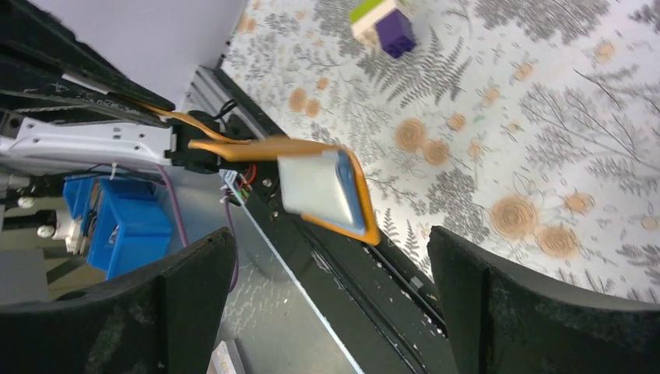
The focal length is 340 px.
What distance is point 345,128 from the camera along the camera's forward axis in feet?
1.549

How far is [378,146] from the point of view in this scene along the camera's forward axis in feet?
1.423

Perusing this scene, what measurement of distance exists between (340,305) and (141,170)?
64.9cm

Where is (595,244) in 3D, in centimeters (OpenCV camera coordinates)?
(22.3, 4.5, 28.3)

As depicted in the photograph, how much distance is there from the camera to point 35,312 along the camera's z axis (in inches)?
2.02

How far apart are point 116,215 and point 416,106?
0.666 metres

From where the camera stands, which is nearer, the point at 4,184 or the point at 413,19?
the point at 413,19

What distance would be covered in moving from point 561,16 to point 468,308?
332 millimetres

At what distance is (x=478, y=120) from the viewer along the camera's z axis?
354 mm

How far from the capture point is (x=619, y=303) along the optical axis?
0.068 m

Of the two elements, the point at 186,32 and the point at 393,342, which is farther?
the point at 186,32

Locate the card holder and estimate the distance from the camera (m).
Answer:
[323, 187], 0.249 m

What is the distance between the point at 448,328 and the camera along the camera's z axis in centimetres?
12.5

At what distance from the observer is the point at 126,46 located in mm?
661

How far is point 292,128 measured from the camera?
544 millimetres

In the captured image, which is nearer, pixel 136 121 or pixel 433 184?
pixel 136 121

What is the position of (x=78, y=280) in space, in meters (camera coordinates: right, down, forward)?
(-1.850, 0.652, 2.414)

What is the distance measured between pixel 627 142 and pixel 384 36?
0.264 meters
